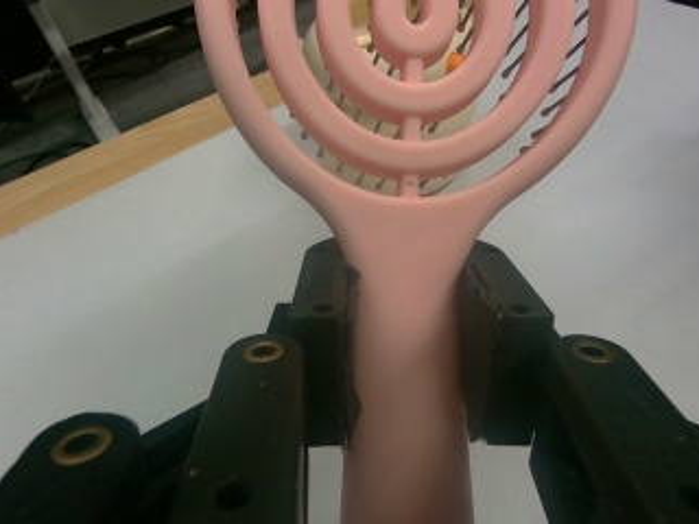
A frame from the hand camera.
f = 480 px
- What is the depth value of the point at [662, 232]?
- 27.6 cm.
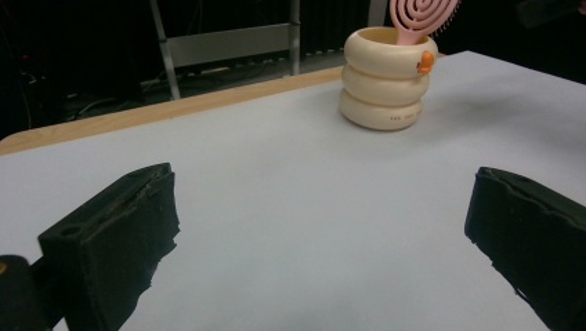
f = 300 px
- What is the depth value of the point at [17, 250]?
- 22.1 cm.
